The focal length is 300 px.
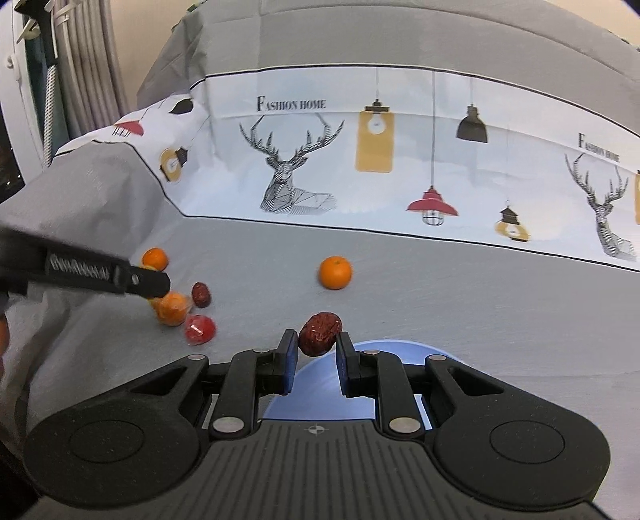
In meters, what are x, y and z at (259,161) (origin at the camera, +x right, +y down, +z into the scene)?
(-0.107, -0.198, 0.526)

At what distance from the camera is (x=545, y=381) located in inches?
8.80

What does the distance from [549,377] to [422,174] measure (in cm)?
35.9

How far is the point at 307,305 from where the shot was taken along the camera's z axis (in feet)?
1.09

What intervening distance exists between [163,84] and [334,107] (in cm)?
46.5

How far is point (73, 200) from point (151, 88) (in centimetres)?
48.1

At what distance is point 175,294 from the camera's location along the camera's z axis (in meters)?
0.30

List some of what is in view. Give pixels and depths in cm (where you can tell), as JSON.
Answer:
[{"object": "blue plate", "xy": [320, 396], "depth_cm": 24.0}, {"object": "wrapped red fruit", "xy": [200, 329], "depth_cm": 28.4}, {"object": "patterned white cloth band", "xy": [400, 160]}, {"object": "dark red jujube", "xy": [320, 334], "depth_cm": 14.5}]

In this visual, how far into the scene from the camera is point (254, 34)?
434 millimetres

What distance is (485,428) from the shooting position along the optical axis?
0.05 metres

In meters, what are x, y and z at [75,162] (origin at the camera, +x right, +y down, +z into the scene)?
(-0.360, -0.158, 0.316)

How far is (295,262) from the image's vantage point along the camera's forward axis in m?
0.38

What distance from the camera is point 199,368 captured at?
8.3 centimetres

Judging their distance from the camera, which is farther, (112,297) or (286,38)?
(286,38)

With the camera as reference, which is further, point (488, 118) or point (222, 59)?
point (222, 59)

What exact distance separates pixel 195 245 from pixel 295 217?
0.16 meters

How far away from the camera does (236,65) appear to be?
46.3cm

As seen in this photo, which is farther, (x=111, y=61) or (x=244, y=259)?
(x=111, y=61)
